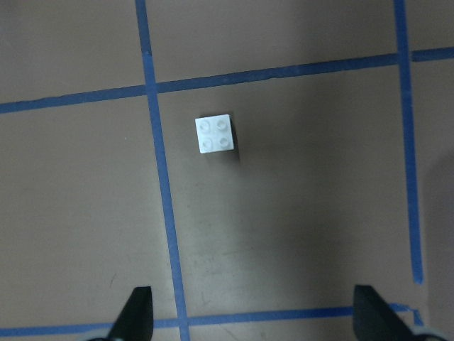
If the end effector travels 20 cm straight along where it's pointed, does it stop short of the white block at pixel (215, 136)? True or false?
False.
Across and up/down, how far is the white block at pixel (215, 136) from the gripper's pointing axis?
Left 0.026 m, up 0.073 m.
